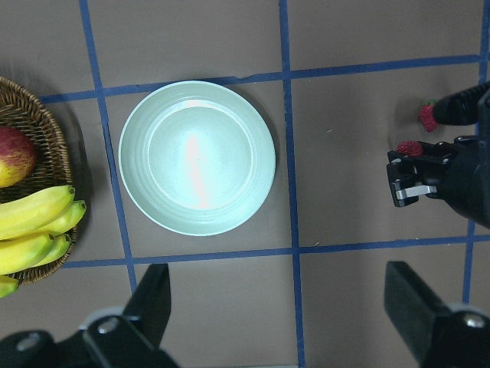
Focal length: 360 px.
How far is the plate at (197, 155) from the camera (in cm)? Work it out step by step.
Real size: about 19.6 cm
Edges: (125, 123), (267, 194)
Size in the image = sqrt((267 - 125)^2 + (194 - 123)^2) = 159 px
Depth = focal length * real size / size in the image = 360 * 19.6 / 159 = 44.4 cm
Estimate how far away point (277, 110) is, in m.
0.45
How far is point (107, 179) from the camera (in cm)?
48.3
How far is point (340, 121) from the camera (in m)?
0.46
